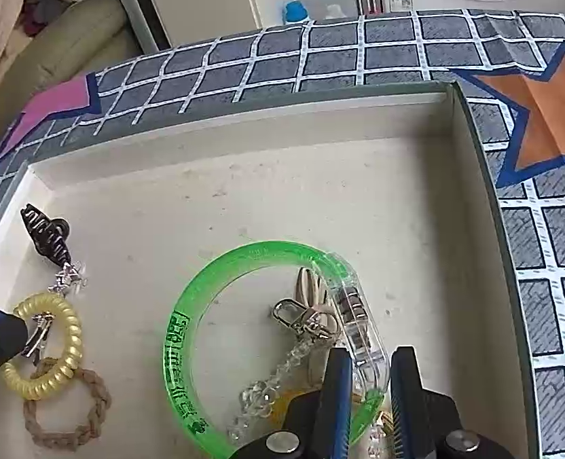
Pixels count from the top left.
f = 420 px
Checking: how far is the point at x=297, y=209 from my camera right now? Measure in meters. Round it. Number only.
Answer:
0.21
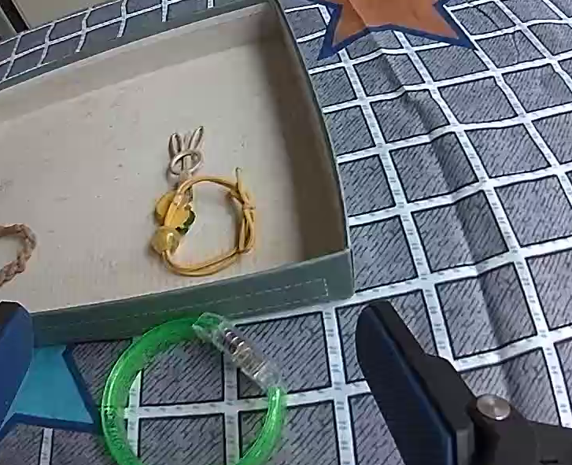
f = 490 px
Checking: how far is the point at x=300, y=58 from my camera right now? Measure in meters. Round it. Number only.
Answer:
0.25
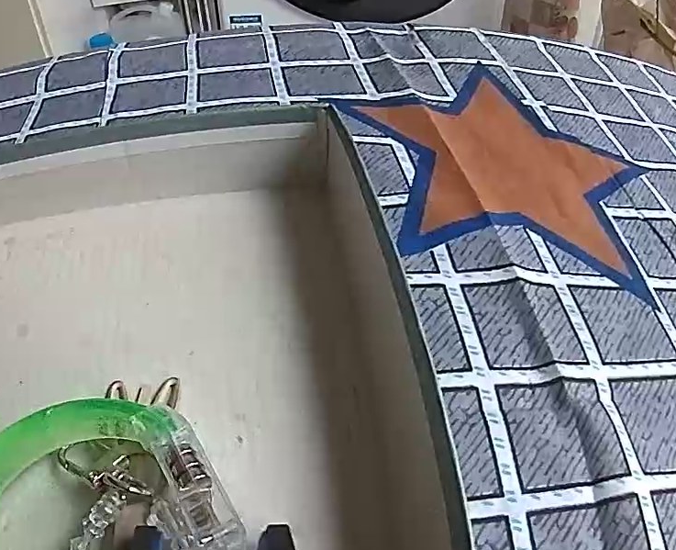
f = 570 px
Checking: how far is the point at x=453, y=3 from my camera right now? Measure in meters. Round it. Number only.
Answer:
1.10
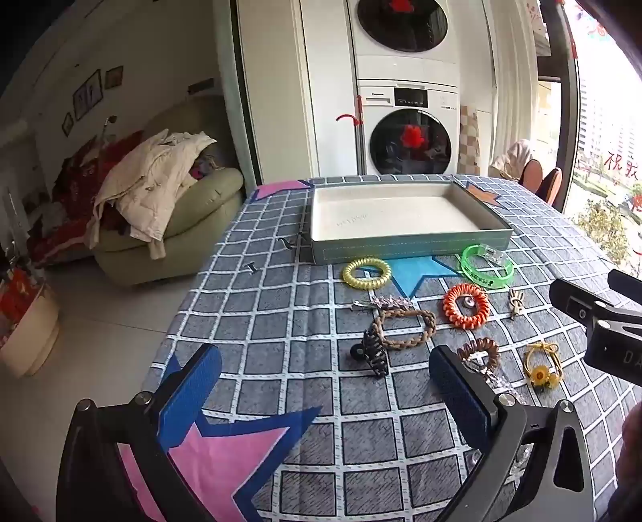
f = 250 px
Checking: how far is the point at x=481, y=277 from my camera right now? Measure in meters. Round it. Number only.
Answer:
0.25
